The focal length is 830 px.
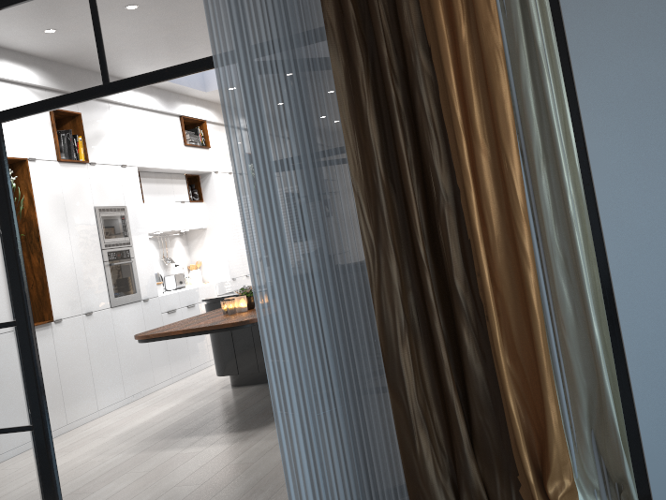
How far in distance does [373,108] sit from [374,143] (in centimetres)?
14

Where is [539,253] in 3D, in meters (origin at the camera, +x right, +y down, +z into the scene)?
(0.76, 0.01, 3.10)

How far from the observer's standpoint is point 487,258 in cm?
311

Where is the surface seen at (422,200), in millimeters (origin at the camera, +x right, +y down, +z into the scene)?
(340, -188, 3171)

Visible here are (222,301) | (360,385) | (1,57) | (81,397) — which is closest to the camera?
(360,385)

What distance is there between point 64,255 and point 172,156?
2714 millimetres

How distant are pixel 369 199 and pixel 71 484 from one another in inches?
127

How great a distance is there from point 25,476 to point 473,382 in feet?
7.76

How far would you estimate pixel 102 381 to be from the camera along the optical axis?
25.3 ft

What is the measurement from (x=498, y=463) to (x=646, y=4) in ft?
5.69

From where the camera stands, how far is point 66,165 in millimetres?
7663

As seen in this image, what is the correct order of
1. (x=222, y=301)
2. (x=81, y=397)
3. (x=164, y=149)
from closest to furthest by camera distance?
(x=222, y=301)
(x=81, y=397)
(x=164, y=149)

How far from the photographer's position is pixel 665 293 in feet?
9.95

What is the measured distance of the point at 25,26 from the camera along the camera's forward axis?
396 cm

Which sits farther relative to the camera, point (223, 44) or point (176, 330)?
point (176, 330)

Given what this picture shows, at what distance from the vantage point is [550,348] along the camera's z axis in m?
3.11

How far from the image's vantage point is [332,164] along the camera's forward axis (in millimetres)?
3314

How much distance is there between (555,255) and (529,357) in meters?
0.38

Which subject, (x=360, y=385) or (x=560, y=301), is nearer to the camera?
(x=560, y=301)

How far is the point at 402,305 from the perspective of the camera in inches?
123

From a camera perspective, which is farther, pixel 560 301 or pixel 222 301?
pixel 222 301

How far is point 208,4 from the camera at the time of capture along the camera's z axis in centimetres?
340

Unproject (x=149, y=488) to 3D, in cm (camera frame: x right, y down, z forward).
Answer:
(-107, 138, 483)
